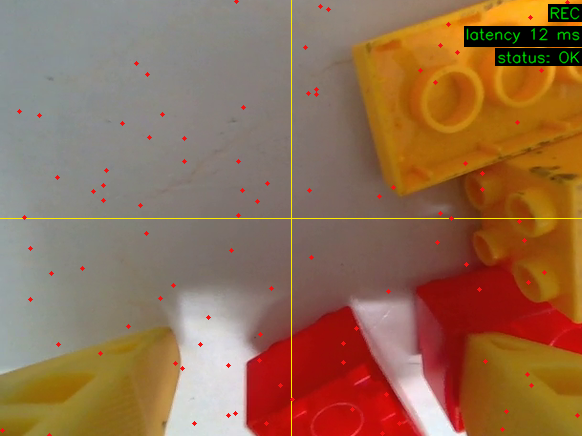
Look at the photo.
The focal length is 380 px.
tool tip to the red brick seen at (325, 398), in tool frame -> 0.1 inches right / 0.1 inches down / 0.5 inches back
